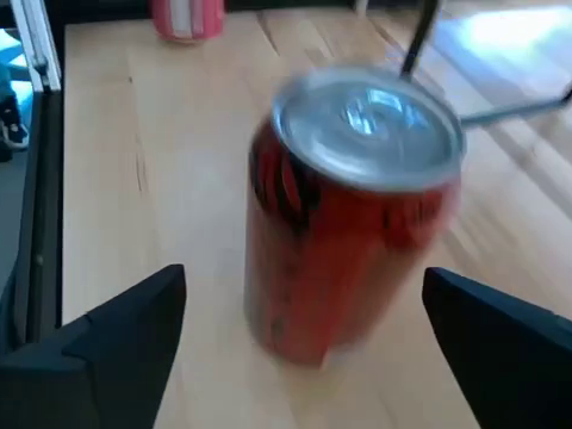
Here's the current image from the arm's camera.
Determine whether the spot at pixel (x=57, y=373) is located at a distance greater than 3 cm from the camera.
Yes
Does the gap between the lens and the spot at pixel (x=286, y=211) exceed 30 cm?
No
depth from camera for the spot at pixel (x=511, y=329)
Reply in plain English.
In camera coordinates, the spot at pixel (x=511, y=329) has a depth of 7.4 cm.
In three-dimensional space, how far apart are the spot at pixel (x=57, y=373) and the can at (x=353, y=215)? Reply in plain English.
As the crow flies, the spot at pixel (x=57, y=373) to the can at (x=353, y=215) is 7.0 cm.
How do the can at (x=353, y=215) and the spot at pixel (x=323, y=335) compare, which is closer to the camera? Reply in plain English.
Looking at the can at (x=353, y=215) and the spot at pixel (x=323, y=335), what sits nearer the lens is the can at (x=353, y=215).
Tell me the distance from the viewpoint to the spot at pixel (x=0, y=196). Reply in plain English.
The spot at pixel (x=0, y=196) sits 123.0 cm from the camera.
